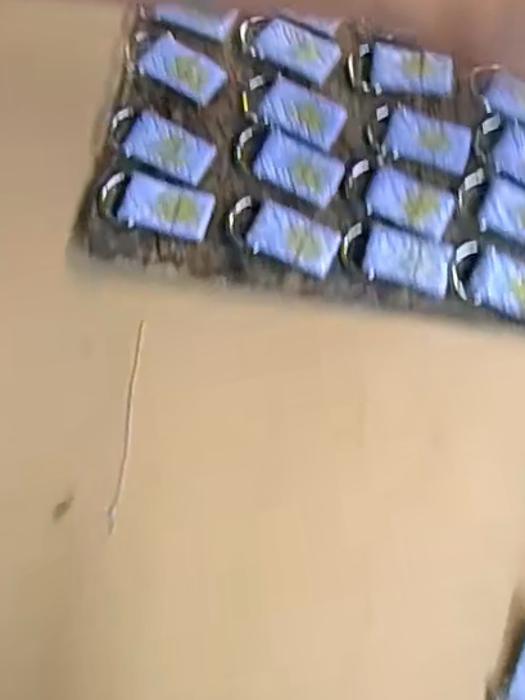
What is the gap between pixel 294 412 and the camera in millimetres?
324

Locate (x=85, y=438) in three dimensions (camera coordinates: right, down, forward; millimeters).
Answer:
(-70, 31, 340)

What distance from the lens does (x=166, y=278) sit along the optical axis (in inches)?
13.07

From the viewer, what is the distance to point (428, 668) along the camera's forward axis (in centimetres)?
31.5

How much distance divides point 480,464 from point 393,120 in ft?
0.495

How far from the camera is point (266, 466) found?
32.5 centimetres

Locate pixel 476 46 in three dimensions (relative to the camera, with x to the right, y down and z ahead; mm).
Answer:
(77, -109, 250)

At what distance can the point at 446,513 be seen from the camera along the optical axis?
1.039 feet

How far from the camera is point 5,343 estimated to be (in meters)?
0.355

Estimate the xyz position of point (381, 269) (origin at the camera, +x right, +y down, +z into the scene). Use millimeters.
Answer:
(52, -36, 320)

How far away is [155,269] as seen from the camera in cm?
33.3

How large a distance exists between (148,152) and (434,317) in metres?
0.145

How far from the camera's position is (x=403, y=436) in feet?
1.049

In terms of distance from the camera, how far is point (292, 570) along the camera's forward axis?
0.324 m
